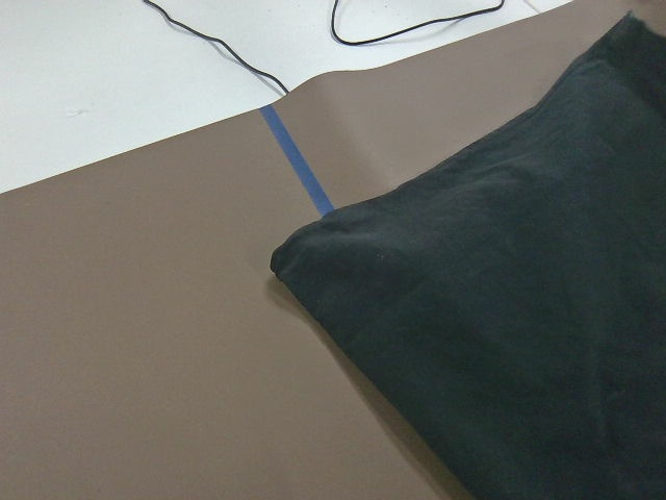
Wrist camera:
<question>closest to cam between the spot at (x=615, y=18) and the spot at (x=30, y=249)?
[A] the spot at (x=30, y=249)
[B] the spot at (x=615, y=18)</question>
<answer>A</answer>
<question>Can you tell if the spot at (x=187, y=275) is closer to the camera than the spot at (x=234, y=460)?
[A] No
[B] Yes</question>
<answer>A</answer>
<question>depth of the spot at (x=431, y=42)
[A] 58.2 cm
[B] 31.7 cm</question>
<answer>A</answer>
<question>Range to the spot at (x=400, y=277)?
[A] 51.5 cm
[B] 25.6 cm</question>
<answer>B</answer>
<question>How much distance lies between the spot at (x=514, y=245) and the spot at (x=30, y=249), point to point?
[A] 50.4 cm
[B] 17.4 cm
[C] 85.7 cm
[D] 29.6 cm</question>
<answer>D</answer>
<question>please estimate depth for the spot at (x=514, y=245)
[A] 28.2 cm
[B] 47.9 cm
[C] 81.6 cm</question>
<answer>A</answer>
